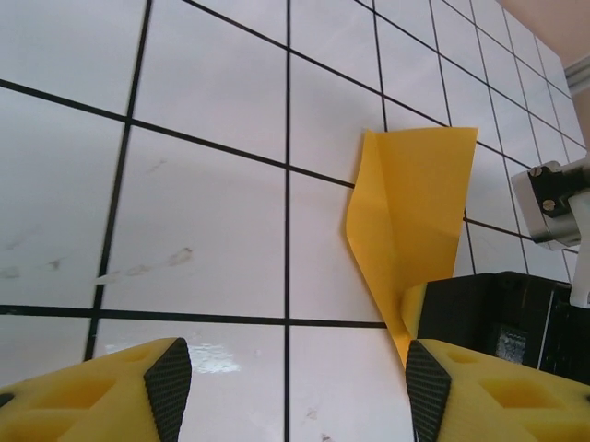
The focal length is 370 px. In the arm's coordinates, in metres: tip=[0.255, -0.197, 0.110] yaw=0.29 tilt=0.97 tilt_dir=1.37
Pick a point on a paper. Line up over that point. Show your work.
Paper: pixel (404, 216)
Where the gripper would land: (175, 356)
Offset right in the image ~ 0.156 m
Offset up in the image ~ 0.100 m
Image right, in the arm's axes = (cos(yaw), sin(yaw)) = (cos(0.29), sin(0.29)) = (0.958, 0.286)
Image up, in the arm's axes = (-sin(yaw), cos(yaw)) = (-0.286, 0.958)
Move = offset right * image right + offset up * image up = 0.156 * (0.958, 0.286) + 0.100 * (-0.286, 0.958) = (0.121, 0.140) m
New position = tip + move = (0.255, -0.197) + (0.121, 0.140) = (0.376, -0.057) m
Distance to move = sqrt(0.121**2 + 0.140**2) = 0.185 m
Lined up to begin with (within 0.02 m)? 0.185 >= 0.02, so no
